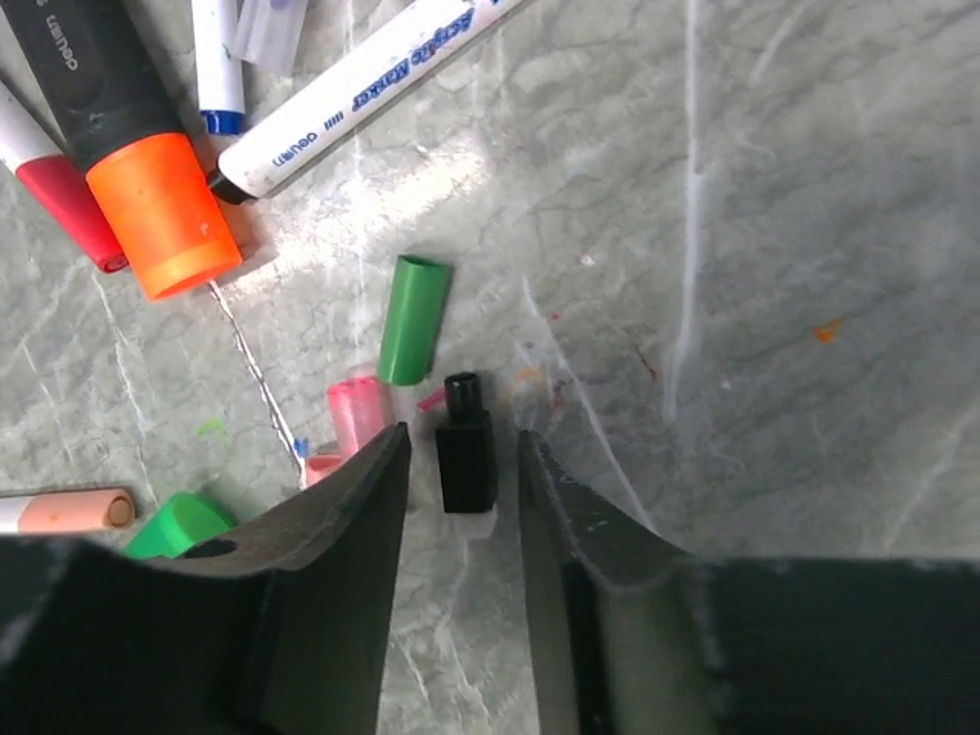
Prompt: What's the fingertip-to-target distance if the target is the green cap at 420,287?
Response: roughly 4.0 centimetres

Prompt: Would the tool's pointing direction hit within 5 centimetres of the slim white pen at 423,37? Write 1 for yes and 0 for no.
Response: 0

Prompt: I need the approach-axis distance from the fingertips to the pink cap at 359,398.
Response: Approximately 0.8 centimetres.

Prompt: Tell me which way, left or right, the TCP should go for the pink cap at 359,398.
Response: For the pink cap at 359,398, it's left.

Prompt: Quick check: fingertips to the slim white pen at 423,37, along the approach axis, how far?
Response: 5.3 centimetres from the fingertips.

